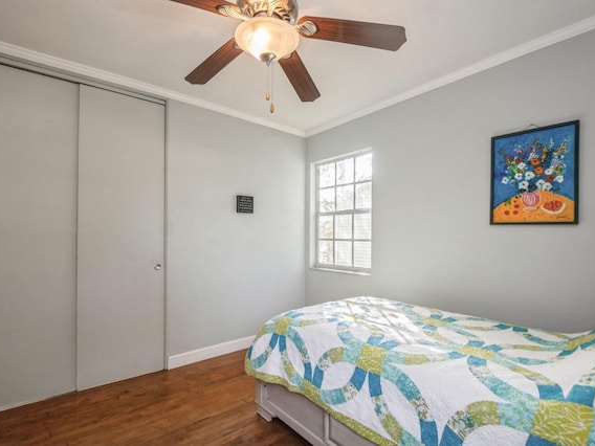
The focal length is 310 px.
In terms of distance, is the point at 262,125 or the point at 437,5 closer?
the point at 437,5

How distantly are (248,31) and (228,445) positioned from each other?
2.24 metres

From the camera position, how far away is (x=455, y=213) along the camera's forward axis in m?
2.53

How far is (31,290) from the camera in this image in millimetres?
2368

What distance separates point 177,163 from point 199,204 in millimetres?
437

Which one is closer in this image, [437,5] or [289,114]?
[437,5]

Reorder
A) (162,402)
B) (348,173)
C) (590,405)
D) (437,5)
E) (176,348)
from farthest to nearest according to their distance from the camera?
1. (348,173)
2. (176,348)
3. (162,402)
4. (437,5)
5. (590,405)

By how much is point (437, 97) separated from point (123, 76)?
2.69m

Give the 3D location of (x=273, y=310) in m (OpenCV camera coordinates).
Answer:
(-0.27, 1.03, 3.69)

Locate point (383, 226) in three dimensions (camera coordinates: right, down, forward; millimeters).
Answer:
(865, 36, 3089)

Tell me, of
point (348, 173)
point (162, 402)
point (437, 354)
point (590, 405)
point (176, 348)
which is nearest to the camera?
point (590, 405)

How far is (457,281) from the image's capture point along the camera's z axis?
98.7 inches

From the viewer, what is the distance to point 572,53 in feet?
6.46

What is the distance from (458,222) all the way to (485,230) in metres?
0.21

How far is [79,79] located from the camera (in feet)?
8.35

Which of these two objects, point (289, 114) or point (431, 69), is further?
point (289, 114)

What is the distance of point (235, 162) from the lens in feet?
11.1

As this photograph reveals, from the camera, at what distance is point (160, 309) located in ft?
9.57

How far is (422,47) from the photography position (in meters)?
2.19

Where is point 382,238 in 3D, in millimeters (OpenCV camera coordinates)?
(856, 151, 3095)

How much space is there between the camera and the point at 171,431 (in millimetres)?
2004

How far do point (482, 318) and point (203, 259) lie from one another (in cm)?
247

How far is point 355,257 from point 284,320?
1579 mm
